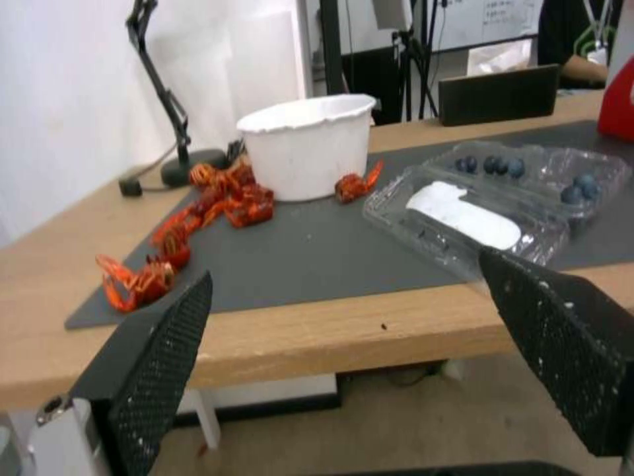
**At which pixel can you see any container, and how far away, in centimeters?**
(534, 176), 38.8 cm

